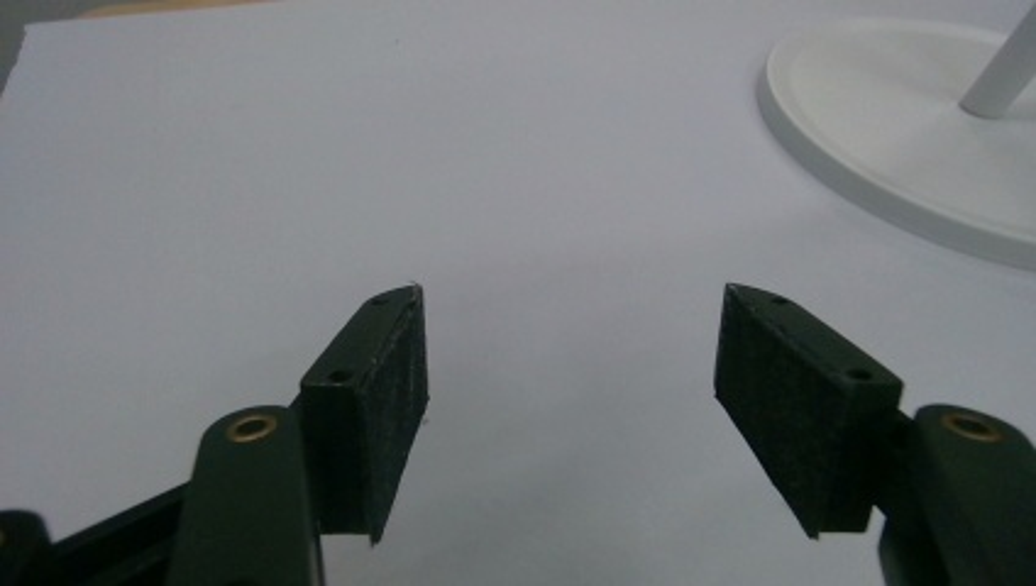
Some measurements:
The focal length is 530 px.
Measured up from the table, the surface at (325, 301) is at 0 cm.
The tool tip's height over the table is 5 cm.
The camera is 14 cm above the table.
